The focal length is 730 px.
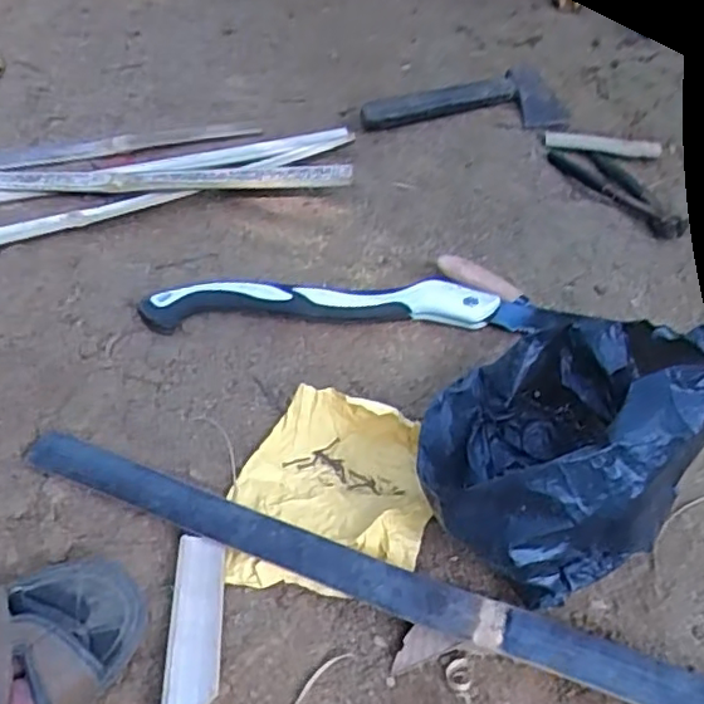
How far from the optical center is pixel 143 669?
1.518 feet

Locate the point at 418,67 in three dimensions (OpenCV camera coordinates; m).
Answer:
(0.103, -0.443, 1.132)

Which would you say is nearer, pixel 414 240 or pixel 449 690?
pixel 449 690

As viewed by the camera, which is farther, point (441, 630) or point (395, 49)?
point (395, 49)

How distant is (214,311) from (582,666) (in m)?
0.439

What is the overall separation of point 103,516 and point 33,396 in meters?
0.158

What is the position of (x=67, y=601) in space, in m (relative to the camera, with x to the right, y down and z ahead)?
(-0.189, 0.165, 0.482)

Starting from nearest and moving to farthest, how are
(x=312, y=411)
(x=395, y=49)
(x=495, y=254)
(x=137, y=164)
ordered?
(x=312, y=411)
(x=495, y=254)
(x=137, y=164)
(x=395, y=49)

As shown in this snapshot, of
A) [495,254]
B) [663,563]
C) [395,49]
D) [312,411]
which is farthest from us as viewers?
[395,49]

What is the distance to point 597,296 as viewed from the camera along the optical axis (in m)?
0.711

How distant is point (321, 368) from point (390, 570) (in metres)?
0.215

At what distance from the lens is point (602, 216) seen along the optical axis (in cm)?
80.8

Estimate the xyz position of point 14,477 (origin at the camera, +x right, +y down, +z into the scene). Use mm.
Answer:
(-266, 99, 574)

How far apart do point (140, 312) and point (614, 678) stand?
49.7 centimetres

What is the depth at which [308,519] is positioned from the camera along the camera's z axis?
1.751ft

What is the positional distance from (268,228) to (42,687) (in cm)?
53.9

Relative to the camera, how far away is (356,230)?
2.682 ft

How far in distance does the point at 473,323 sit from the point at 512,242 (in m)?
0.161

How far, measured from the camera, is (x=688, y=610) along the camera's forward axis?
0.474 m

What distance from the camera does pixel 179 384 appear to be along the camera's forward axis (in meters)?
0.642

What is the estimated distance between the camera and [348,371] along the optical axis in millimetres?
646

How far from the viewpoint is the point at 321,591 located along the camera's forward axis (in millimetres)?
498

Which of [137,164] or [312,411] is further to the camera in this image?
[137,164]
